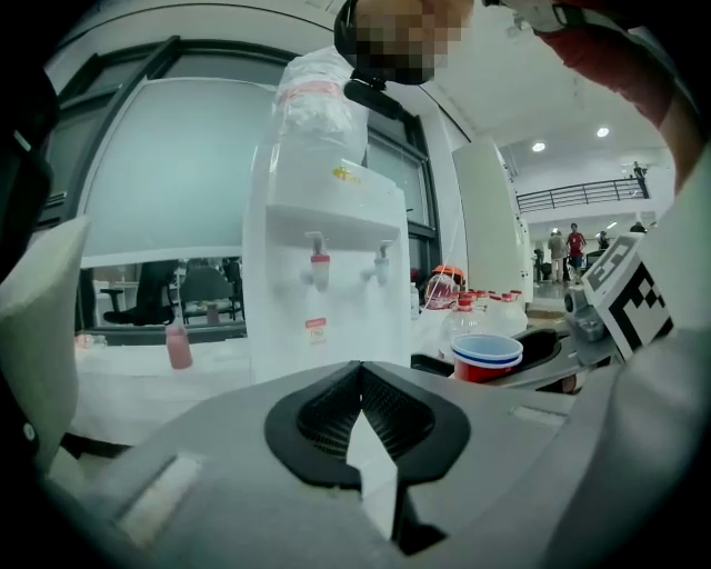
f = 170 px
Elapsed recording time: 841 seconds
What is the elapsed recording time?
The elapsed recording time is 841 seconds.
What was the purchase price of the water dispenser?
The photo does not show this.
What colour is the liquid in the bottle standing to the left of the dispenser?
The liquid in the bottle is pink.
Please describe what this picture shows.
The picture shows a wide-angle view past a grey gripper toward a dispenser with two taps, with cups and bottles nearby and several people in the background of a large indoor space.
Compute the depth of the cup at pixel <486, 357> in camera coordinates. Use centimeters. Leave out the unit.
11.2
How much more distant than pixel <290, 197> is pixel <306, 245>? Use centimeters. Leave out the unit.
4.6
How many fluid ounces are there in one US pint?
16 US fluid ounces.
